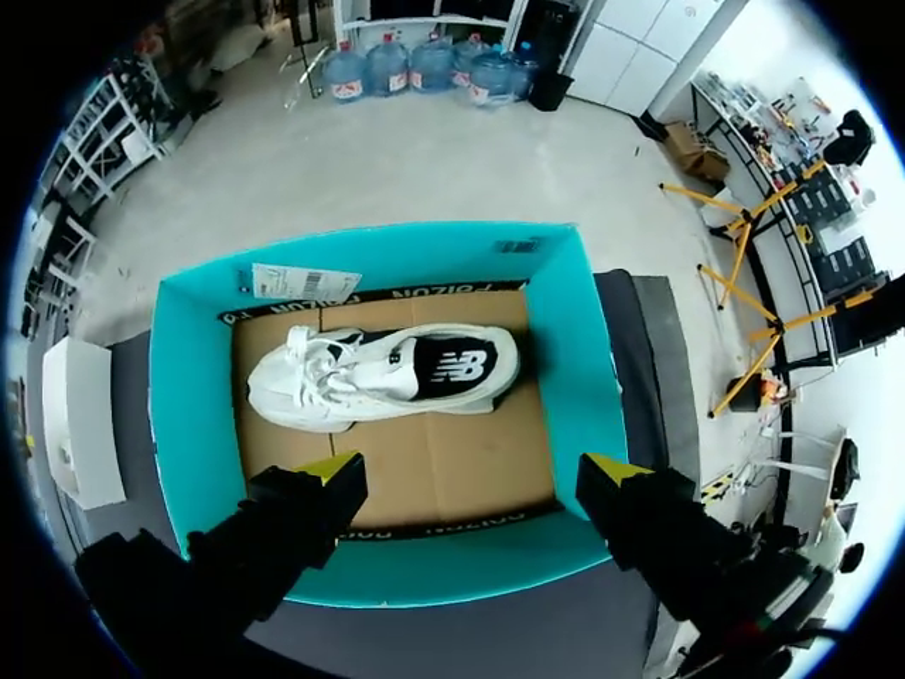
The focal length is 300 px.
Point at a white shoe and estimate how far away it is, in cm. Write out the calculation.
Pixel: (321, 382)
Edges: (382, 333), (383, 418)
Size in pixels = √((383 − 382)² + (418 − 333)²) = 85 px
Physical size ≈ 7.2 cm
Distance = focal length × physical size / size in pixels = 300 × 7.2 / 85 = 25.4 cm
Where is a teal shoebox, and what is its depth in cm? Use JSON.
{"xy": [454, 566], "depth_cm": 20.3}
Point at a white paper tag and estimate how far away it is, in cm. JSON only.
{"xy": [275, 282], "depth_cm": 23.5}
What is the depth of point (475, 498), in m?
0.311
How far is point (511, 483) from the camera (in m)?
0.320
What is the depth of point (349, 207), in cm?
120.9
